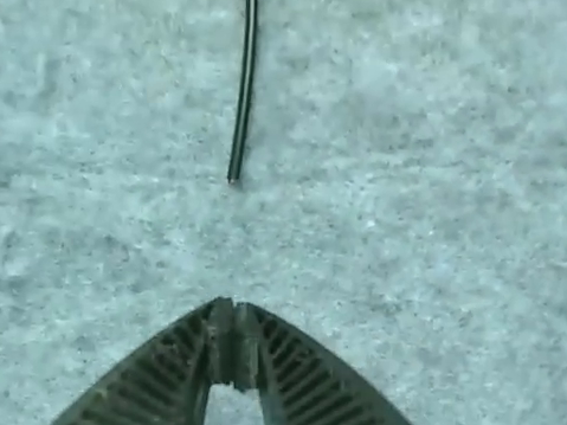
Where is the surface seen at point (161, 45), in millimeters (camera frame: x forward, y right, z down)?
(164, -37, -51)

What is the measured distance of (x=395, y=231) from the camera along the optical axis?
159 millimetres

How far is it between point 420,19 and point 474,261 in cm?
7.3

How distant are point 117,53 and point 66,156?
0.117 ft

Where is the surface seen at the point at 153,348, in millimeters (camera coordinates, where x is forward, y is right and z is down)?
(107, -26, 27)

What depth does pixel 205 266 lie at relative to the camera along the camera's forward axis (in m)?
0.163

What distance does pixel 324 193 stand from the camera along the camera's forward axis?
0.528 feet

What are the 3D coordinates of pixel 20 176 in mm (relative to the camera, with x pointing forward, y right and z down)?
(166, -82, -11)

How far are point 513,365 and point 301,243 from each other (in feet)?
0.233

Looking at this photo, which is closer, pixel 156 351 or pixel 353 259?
pixel 156 351

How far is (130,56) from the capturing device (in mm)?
165

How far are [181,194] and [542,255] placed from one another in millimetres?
108

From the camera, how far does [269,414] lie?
96 mm

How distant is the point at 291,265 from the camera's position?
161 millimetres

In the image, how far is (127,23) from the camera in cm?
16.5

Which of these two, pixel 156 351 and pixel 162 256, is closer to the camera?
pixel 156 351

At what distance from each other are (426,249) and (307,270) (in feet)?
0.118

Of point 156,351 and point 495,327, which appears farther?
point 495,327

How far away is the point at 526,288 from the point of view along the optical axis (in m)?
0.156

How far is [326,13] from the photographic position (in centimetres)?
16.2
